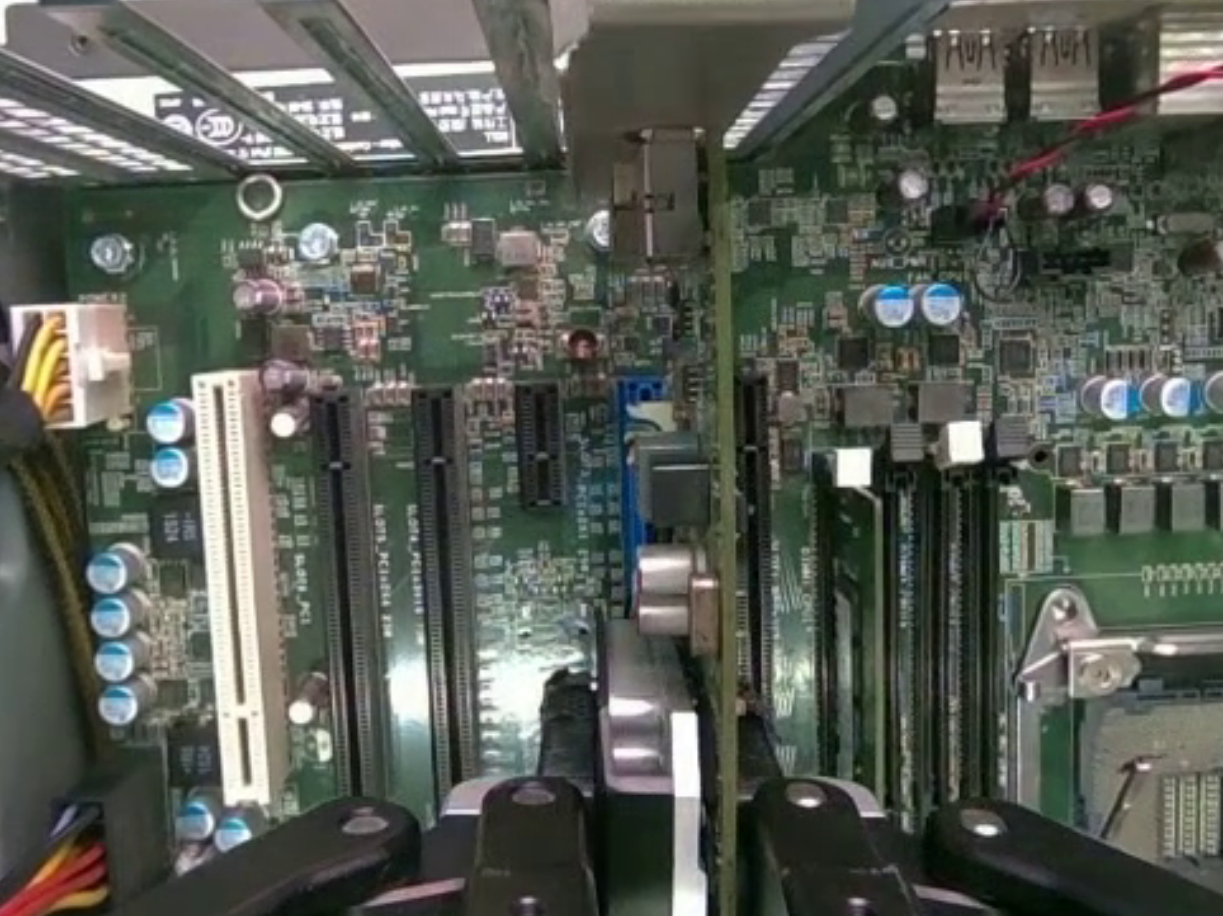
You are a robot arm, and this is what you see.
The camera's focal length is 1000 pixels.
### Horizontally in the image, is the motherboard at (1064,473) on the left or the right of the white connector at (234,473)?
right

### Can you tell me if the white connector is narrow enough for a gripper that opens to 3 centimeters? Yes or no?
yes

